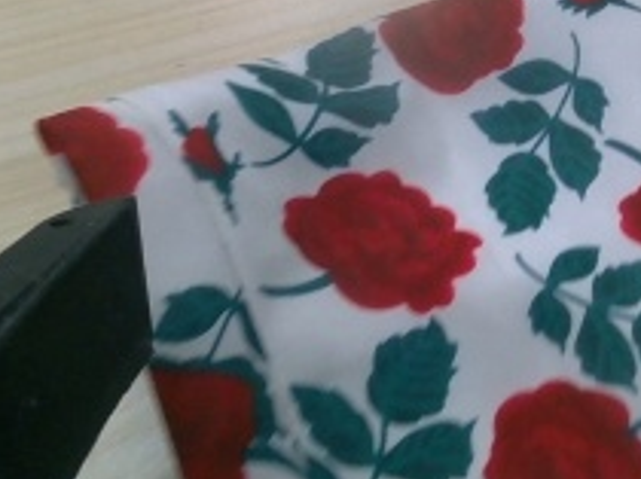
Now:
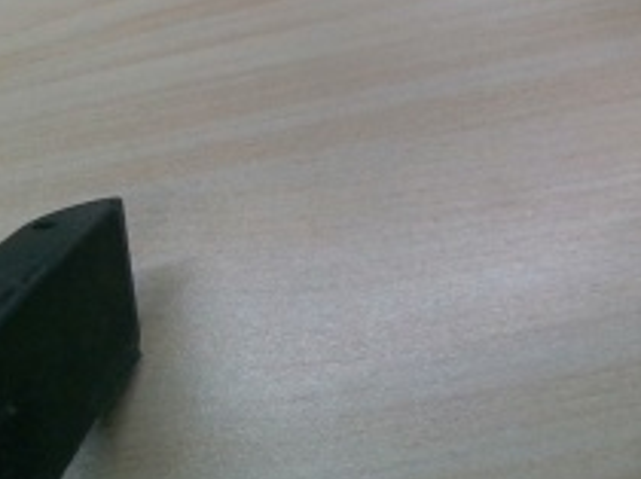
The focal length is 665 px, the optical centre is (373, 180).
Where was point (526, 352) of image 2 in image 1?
out of view
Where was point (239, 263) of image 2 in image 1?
out of view
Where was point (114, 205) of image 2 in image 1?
on the gripper
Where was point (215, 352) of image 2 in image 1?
out of view
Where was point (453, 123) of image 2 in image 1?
out of view
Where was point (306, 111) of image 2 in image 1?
out of view
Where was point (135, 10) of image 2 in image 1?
out of view
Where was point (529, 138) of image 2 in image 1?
out of view
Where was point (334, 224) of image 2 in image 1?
out of view
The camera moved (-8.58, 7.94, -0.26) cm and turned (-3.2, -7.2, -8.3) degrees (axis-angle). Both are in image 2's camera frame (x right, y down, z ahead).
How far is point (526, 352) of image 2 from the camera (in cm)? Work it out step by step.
Same point in image 1: out of view, so can't triangulate
Depth ≈ 9.6 cm
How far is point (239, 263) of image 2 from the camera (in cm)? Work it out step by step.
Same point in image 1: out of view, so can't triangulate
Depth ≈ 10.2 cm
